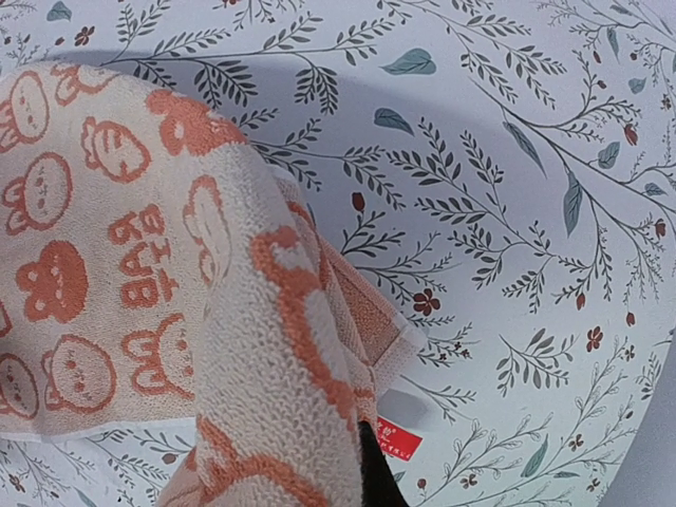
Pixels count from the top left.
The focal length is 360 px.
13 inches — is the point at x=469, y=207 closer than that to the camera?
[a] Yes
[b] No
a
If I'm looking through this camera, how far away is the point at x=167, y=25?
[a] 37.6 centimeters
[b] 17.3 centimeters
b
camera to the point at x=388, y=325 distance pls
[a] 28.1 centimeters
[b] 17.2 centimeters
b
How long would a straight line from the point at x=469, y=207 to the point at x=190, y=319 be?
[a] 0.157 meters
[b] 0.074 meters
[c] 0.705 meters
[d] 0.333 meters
a
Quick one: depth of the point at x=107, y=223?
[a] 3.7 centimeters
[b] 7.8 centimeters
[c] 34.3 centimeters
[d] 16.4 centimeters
d
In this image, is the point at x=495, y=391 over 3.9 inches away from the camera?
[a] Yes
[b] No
a
